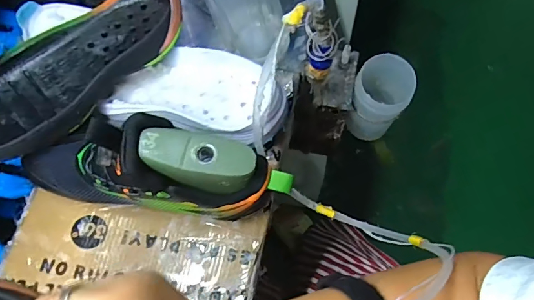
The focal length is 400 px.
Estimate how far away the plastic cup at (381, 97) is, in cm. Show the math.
Edge pixels: (400, 56), (358, 139)
Actual size ~ 12.6 cm
Size in the image = sqrt((400 - 358)**2 + (139 - 56)**2) = 93 px
Distance = focal length * actual size / size in the image = 400 * 12.6 / 93 = 54.2 cm
